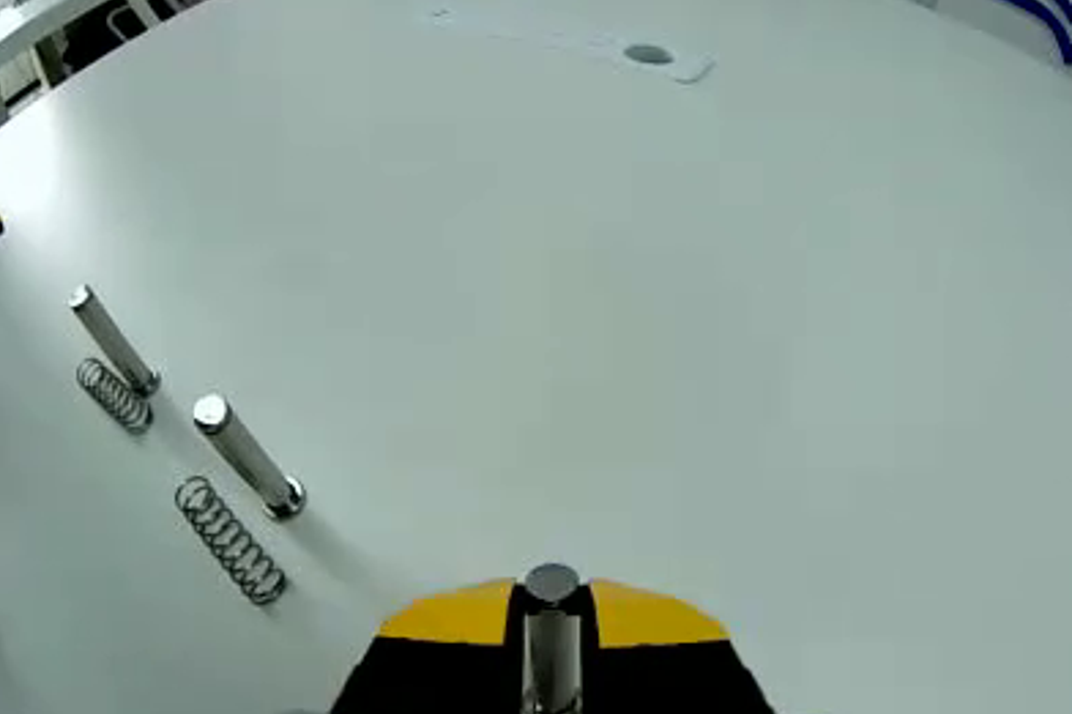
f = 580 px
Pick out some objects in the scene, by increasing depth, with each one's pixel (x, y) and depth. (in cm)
- metal coil spring: [217, 526]; 16.6 cm
- metal coil spring: [105, 387]; 19.9 cm

